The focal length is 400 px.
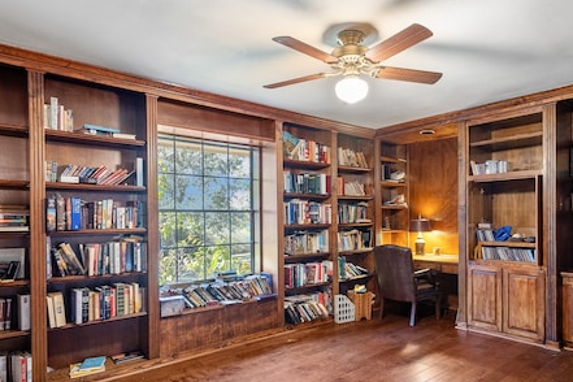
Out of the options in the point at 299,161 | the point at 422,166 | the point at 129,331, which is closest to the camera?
the point at 129,331

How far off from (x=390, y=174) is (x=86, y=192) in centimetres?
370

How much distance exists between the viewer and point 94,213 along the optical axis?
3.42m

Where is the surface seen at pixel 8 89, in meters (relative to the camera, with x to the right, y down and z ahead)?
(-2.06, -0.76, 3.32)

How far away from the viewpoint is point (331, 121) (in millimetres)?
4900

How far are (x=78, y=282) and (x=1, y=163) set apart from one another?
1.08 meters

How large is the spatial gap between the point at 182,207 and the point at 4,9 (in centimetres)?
212

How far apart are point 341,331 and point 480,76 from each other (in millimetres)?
2934

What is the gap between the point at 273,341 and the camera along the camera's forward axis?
4065 mm

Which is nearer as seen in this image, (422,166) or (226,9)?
(226,9)

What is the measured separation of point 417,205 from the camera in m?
5.54

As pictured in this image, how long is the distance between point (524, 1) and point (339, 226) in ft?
11.1

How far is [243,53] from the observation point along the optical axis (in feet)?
9.66

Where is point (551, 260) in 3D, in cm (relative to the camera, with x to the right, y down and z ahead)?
(253, 66, 350)

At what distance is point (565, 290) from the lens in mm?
3451

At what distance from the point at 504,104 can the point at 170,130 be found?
334 cm

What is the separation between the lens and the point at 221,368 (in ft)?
11.2

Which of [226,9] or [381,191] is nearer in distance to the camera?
[226,9]

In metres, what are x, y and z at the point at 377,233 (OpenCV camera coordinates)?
(1.23, 0.57, 5.18)

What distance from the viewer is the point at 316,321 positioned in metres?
4.60

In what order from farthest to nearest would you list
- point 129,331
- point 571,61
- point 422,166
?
1. point 422,166
2. point 129,331
3. point 571,61

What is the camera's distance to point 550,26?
2.33 m

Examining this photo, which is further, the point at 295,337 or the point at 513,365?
the point at 295,337
